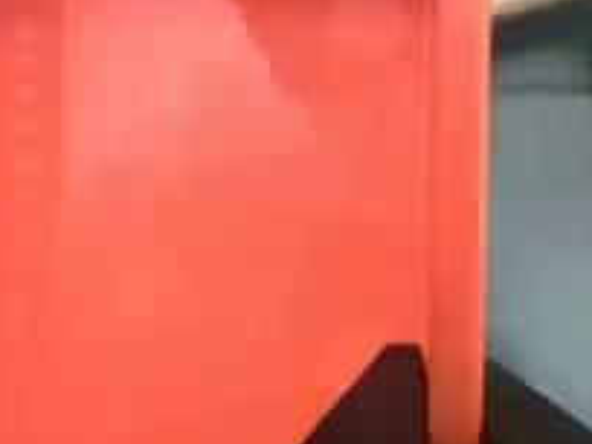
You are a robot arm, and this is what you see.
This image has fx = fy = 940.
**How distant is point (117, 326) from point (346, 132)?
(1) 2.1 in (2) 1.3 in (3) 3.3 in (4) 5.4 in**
(1)

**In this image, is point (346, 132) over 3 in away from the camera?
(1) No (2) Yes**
(2)

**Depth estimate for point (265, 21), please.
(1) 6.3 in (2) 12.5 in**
(1)

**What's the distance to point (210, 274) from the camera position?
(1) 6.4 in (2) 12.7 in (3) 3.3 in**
(1)

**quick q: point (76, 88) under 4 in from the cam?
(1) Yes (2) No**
(2)

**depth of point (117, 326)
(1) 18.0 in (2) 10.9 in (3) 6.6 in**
(3)

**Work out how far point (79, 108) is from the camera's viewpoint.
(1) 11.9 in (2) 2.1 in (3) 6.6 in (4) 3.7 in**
(3)

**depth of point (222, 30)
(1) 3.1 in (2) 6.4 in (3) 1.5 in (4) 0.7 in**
(2)

